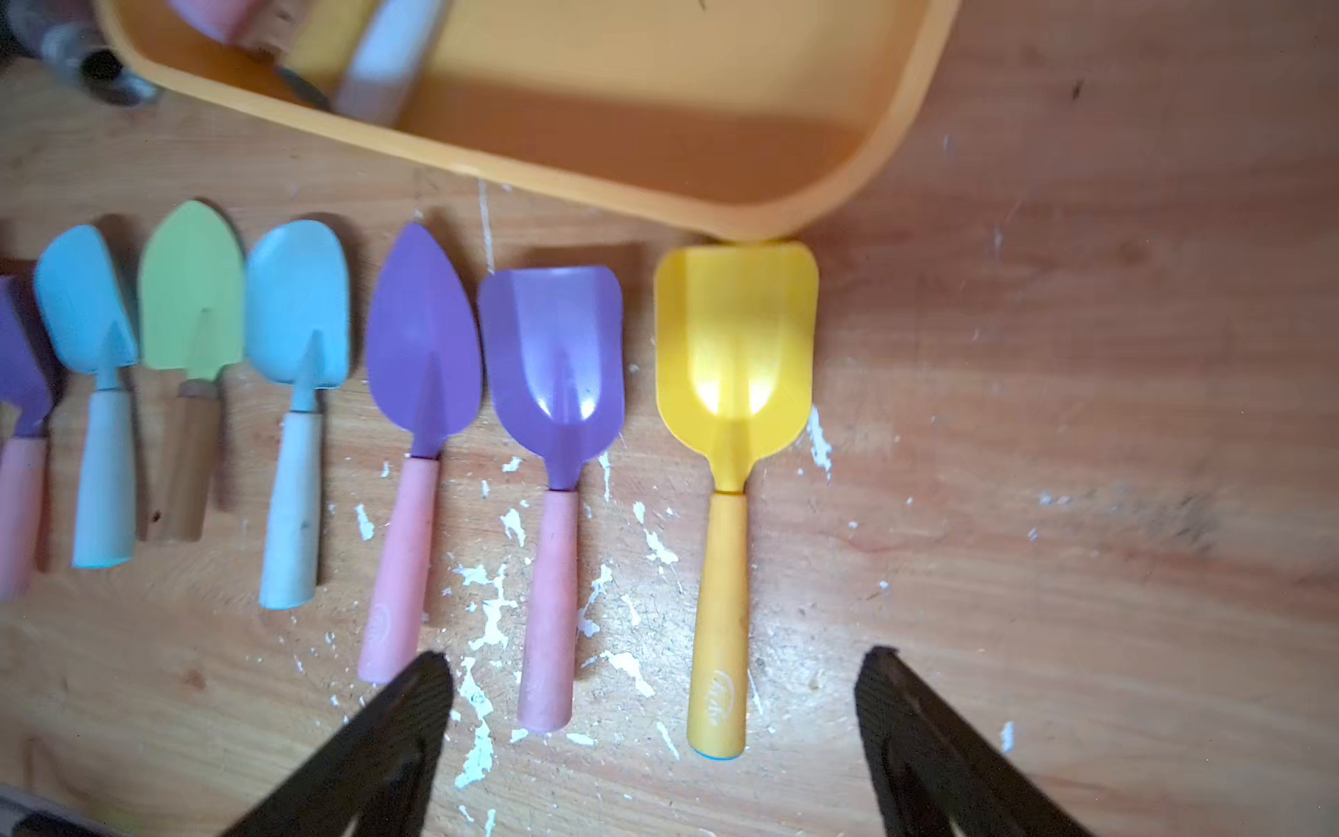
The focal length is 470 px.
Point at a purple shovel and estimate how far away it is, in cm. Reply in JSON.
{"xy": [551, 315], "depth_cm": 22.1}
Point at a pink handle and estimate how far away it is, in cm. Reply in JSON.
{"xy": [551, 623], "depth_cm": 22.1}
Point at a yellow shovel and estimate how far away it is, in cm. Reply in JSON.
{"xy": [736, 298], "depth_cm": 20.5}
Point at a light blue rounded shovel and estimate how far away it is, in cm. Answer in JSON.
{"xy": [295, 266], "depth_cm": 26.8}
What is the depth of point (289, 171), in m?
0.28
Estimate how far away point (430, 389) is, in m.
0.26
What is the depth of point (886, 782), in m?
0.09
